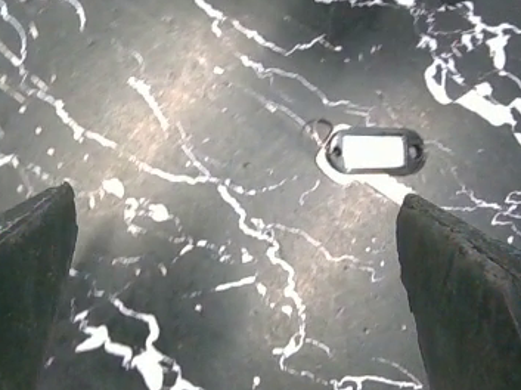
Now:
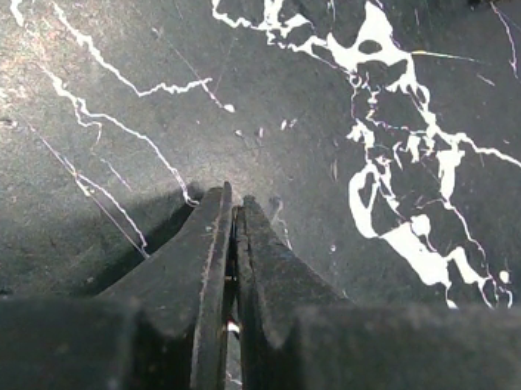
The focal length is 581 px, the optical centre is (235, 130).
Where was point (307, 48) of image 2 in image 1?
[378, 0]
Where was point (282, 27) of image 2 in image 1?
out of view
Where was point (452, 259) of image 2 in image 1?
[513, 106]
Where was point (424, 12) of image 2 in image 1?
out of view
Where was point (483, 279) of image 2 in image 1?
out of view
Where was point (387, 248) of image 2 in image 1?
[461, 108]
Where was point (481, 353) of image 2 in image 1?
on the gripper
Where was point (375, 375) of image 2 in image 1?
on the gripper
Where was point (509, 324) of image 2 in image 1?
on the gripper
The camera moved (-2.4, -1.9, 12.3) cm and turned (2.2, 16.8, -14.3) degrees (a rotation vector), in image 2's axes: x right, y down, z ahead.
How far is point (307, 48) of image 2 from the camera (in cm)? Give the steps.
Same point in image 1: (378, 0)
Lens distortion: small
Corrected for the turn = (378, 0) rotated by (-2.2, -16.8, 14.3) degrees = (230, 44)
Disparity in x = 230 - 307 = -77 px
Pixels from centre = 230 - 235 = -5 px
Depth = (focal length × move right - pixels from centre × move ahead) / disparity = (581 × (-2.4) - (-5) × 12.3) / (-77) = (-1394.4 - (-61.5)) / (-77) = -1332.9 / (-77) = 17.3 cm
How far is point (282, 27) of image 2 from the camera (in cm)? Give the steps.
Same point in image 1: out of view, so can't triangulate
Estimated depth ≈ 17.0 cm
